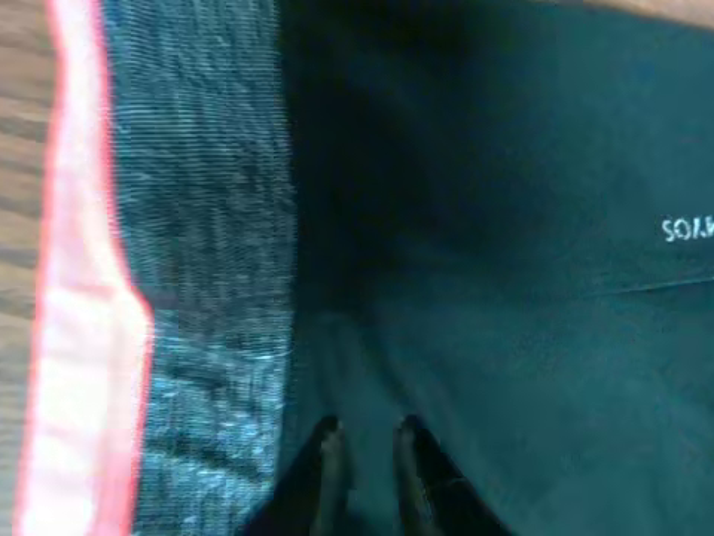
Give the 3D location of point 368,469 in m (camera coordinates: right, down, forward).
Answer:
(0.003, 0.058, 0.139)

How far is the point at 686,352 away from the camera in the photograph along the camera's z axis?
0.15m

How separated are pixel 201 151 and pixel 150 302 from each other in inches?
1.59

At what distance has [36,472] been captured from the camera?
130 millimetres

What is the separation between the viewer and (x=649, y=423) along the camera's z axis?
5.82 inches

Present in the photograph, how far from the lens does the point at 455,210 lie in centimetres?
13.7

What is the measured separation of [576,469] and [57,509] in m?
0.15

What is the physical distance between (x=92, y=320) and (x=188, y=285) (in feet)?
0.09

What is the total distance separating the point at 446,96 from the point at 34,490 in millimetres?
154

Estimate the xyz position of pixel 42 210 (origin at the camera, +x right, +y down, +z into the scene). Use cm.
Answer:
(-8.1, -1.5, 12.6)

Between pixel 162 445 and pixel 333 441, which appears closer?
pixel 333 441

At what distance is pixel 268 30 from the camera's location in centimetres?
12.2

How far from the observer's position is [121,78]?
0.390ft

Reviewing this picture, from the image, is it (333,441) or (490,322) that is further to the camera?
(490,322)

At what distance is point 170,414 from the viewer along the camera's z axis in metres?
0.13

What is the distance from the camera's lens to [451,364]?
13.9 cm

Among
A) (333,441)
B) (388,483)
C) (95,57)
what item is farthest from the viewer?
(388,483)

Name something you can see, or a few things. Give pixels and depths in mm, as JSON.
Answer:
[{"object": "waistband", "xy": [206, 253], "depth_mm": 126}]
